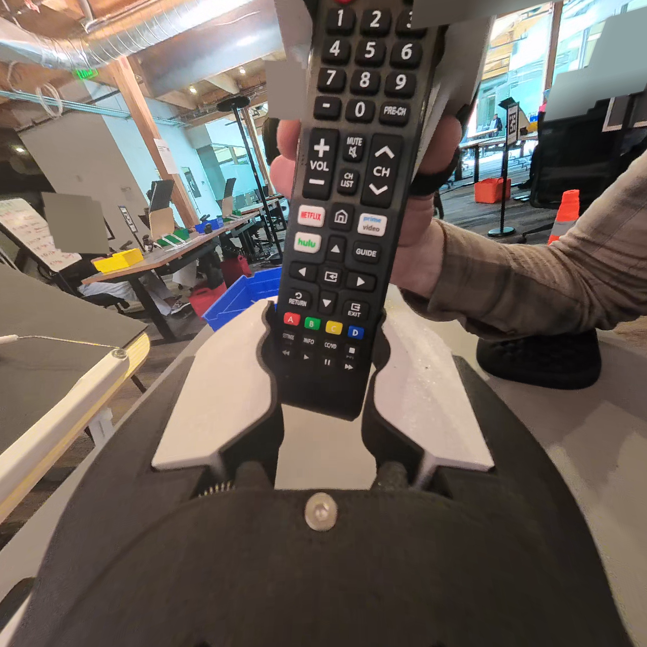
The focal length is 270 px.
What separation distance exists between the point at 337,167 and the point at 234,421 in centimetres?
9.4

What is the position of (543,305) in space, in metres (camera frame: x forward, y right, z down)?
(0.291, 0.236, -0.019)

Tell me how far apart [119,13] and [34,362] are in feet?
16.071

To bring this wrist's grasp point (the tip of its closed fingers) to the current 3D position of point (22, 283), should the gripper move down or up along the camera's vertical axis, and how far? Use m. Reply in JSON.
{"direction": "up", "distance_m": 0.031}

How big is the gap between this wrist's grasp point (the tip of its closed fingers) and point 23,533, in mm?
476

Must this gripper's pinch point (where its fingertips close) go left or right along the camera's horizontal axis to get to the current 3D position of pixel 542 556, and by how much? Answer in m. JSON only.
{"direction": "right", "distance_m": 0.037}

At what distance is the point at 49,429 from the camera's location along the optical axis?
0.595ft

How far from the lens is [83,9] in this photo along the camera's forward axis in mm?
3041

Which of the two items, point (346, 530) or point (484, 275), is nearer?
point (346, 530)

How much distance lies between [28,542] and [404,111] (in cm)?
53.4

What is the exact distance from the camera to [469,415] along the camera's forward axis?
71 mm

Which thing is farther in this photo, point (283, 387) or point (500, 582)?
point (283, 387)

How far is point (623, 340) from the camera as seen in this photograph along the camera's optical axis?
0.346 metres

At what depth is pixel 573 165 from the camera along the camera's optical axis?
1.924 meters

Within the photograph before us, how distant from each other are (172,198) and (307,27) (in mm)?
4918

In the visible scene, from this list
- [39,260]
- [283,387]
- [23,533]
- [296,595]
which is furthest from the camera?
[39,260]

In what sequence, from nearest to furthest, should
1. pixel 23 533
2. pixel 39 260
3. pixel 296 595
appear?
1. pixel 296 595
2. pixel 23 533
3. pixel 39 260

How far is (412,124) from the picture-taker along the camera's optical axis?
0.094 meters

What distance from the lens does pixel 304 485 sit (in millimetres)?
287

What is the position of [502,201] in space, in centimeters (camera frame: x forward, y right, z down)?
(263.9, 174.5, -118.8)

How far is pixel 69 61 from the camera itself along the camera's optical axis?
297.9 cm

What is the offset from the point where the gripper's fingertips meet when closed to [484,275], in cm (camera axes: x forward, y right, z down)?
(12.3, 15.7, -3.7)

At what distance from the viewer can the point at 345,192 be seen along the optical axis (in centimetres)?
10.1

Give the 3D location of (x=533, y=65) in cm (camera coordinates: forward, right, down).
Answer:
(475.1, 367.7, -452.0)

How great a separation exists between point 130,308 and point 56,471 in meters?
2.353

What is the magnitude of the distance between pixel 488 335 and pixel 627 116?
2118 millimetres
